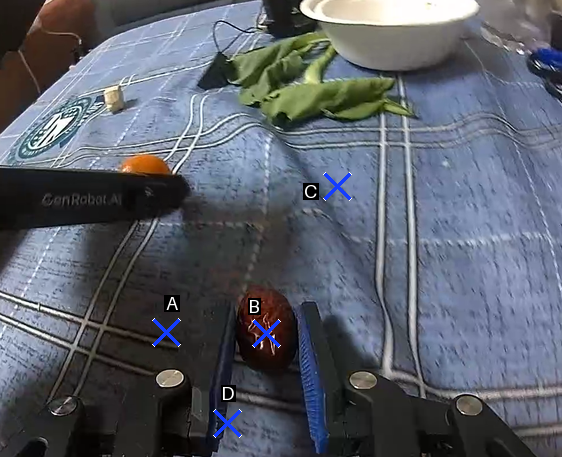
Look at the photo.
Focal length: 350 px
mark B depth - 12 centimetres
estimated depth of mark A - 15 centimetres
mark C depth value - 18 centimetres
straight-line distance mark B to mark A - 6 centimetres
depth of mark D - 12 centimetres
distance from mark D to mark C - 13 centimetres
